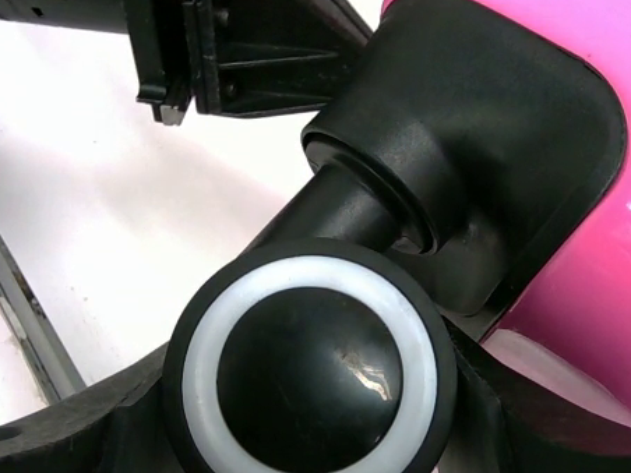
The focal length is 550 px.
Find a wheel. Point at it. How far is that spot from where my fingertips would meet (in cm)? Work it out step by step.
Where the fingertips would meet: pixel (322, 328), depth ≈ 14.9 cm
Wheel: pixel (310, 399), depth ≈ 9.2 cm
Forward = object depth − fingertip depth = 9.2 − 14.9 = -5.7 cm
Right of the fingertips ≈ 0.0 cm
Down from the fingertips ≈ 0.5 cm
Distance = √(forward² + right² + down²) = √((-5.7)² + 0.0² + 0.5²) = 5.7 cm
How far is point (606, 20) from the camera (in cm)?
11.1
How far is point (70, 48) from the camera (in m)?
0.437
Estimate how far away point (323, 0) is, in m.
0.198
